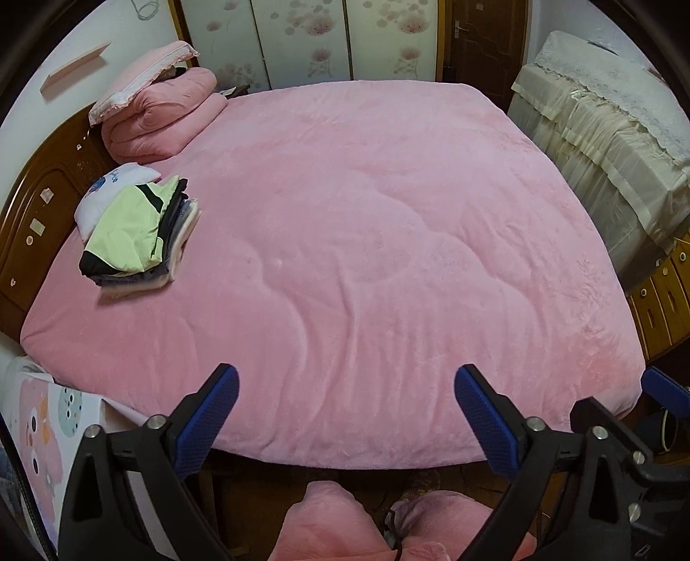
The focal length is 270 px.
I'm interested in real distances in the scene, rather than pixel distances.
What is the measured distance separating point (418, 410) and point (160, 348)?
1.509ft

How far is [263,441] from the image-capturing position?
1.146 feet

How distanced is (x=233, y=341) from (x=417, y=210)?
43.5cm

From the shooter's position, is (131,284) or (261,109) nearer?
(131,284)

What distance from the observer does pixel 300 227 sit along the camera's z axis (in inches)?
20.94

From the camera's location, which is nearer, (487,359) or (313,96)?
(487,359)

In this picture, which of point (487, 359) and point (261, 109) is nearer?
point (487, 359)

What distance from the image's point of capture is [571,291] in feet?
1.33

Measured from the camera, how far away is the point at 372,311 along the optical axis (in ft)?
1.39

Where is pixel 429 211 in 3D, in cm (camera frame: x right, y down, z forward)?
(17.7, -17.8, 53.0)

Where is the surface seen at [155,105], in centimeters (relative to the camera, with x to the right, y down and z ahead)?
(-85.5, -85.1, 74.3)

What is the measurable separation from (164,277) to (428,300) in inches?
20.84

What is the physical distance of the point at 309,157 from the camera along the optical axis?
2.255ft

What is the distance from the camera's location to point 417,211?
53.1cm

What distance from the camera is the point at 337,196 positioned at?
576 mm

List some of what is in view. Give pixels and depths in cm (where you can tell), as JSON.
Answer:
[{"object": "white pillow", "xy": [111, 190]}, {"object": "cloth-covered cabinet", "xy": [604, 142]}, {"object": "pink bed", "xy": [366, 258], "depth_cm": 47.4}, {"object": "headboard", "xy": [39, 225]}]

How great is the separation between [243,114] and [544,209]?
4.126 ft

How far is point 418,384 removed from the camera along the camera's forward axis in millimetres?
367
